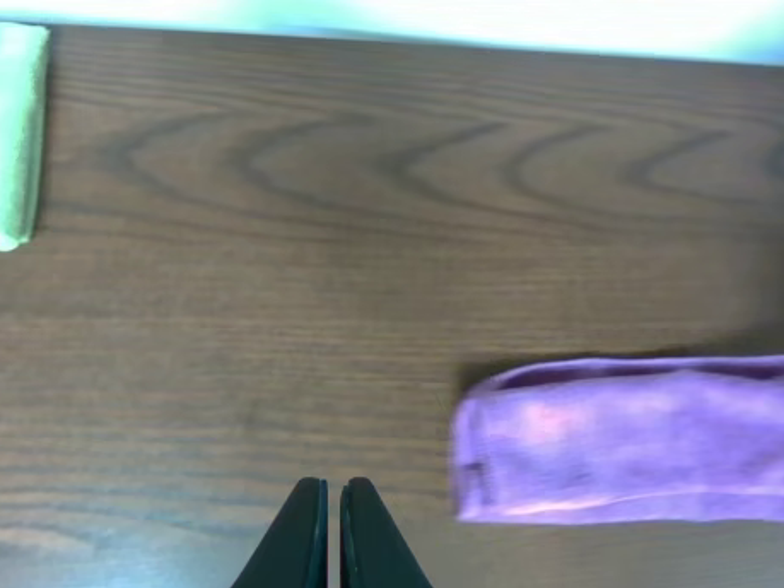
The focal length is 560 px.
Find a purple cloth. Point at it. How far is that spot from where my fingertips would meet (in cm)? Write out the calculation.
Where the fingertips would meet: at (324, 505), depth: about 9.5 cm
Purple cloth: at (602, 441), depth: about 39.2 cm
Forward = object depth - fingertip depth = 39.2 - 9.5 = 29.7 cm
Right of the fingertips: about 19.4 cm
Down from the fingertips: about 6.1 cm
Distance = sqrt(forward^2 + right^2 + down^2) = sqrt(29.7^2 + 19.4^2 + 6.1^2) = 36.0 cm
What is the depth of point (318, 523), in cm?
7.8
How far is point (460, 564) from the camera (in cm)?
36.4
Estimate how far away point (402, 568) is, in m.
0.063
